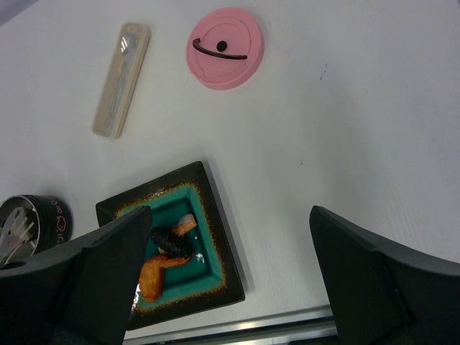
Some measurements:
Before grasping the plate seen at (205, 284), does the gripper need to go left? Answer: yes
Robot self-check: advance 0.04 m in gripper direction; still short of the plate seen at (205, 284)? Answer: yes
